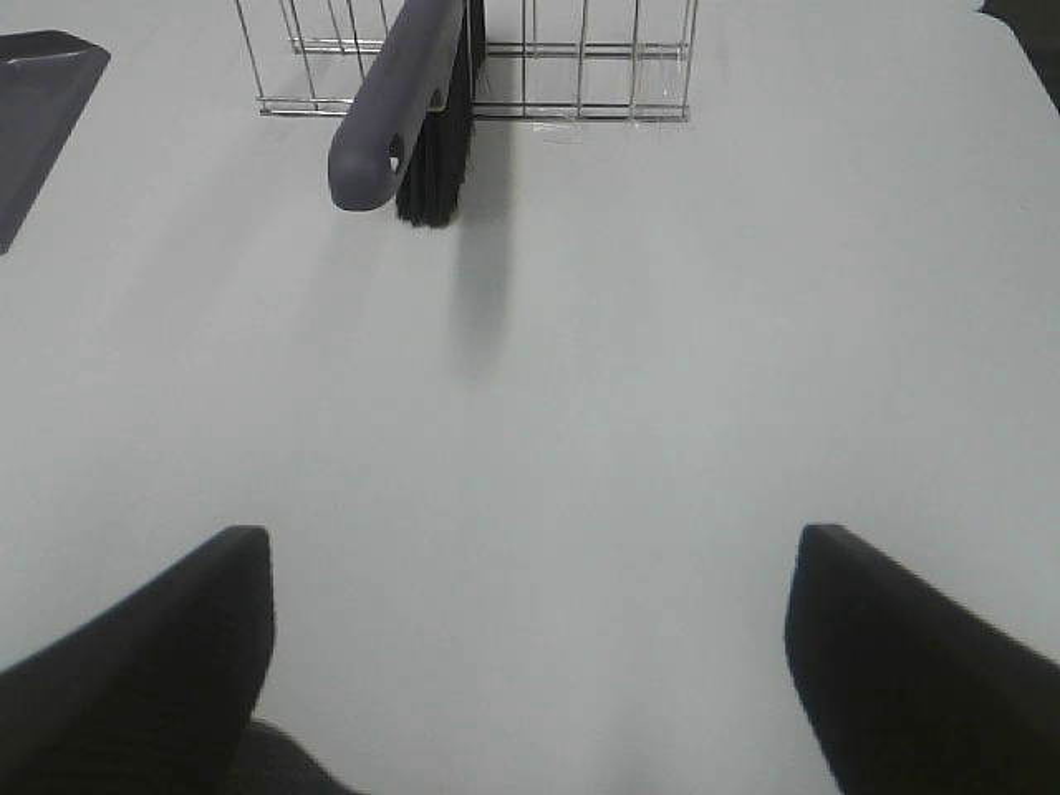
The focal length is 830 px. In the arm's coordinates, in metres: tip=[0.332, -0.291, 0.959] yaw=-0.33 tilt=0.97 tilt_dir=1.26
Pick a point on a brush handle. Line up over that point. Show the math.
Brush handle: pixel (409, 73)
Spot straight below the gripper: below the picture
Error right in the picture: about -0.052 m
Error up in the picture: about 0.281 m
Picture right, in the arm's axes = (cos(yaw), sin(yaw)) = (cos(-0.33), sin(-0.33)) = (0.946, -0.324)
Picture up, in the arm's axes = (-sin(yaw), cos(yaw)) = (0.324, 0.946)
Move = error right * picture right + error up * picture up = -0.052 * (0.946, -0.324) + 0.281 * (0.324, 0.946) = (0.042, 0.283) m
Target = tip + move = (0.332, -0.291) + (0.042, 0.283) = (0.374, -0.008) m
Length of the move = sqrt(0.042^2 + 0.283^2) = 0.286 m
Already lined up (within 0.02 m)? 0.286 >= 0.02, so no
